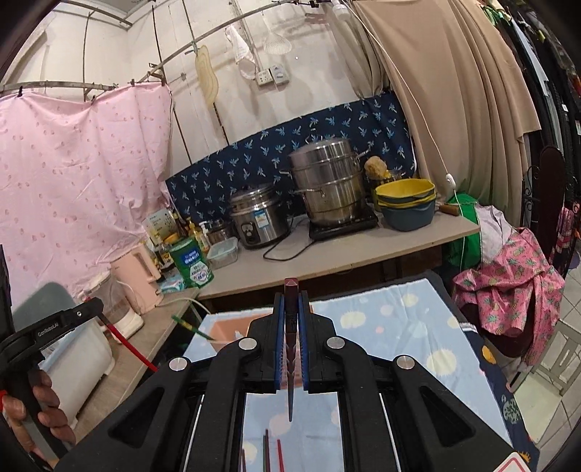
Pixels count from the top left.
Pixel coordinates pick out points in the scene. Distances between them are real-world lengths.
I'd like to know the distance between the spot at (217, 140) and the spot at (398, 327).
They're about 51.6 in apart.
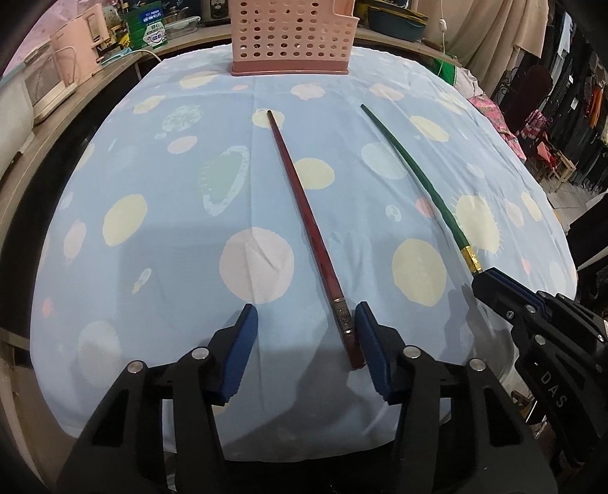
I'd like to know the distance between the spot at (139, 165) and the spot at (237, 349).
They're about 7.6 in apart.
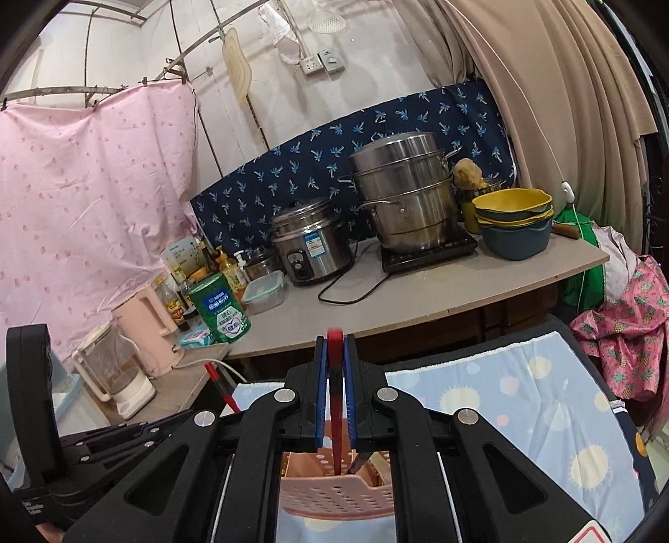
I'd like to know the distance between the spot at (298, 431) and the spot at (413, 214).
They're about 25.6 in apart.
